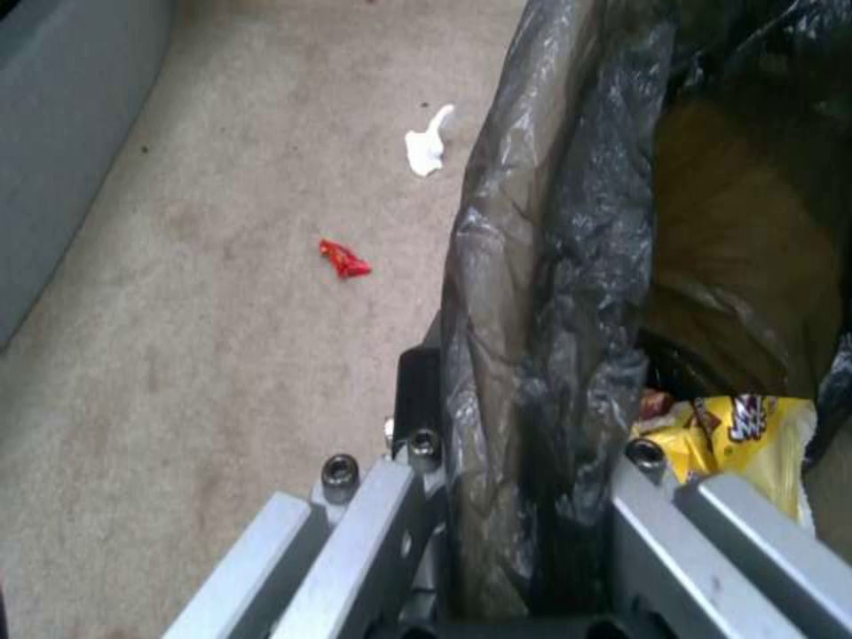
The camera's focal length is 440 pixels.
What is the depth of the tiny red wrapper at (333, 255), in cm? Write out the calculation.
Actual size ~ 8.1 cm
Opposite edges: (318, 244), (363, 276)
Size in pixels = sqrt((363 - 318)**2 + (276 - 244)**2) = 55 px
Depth = focal length * actual size / size in pixels = 440 * 8.1 / 55 = 64.8 cm
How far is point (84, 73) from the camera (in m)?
0.637
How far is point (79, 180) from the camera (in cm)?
64.1
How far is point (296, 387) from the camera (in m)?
0.566
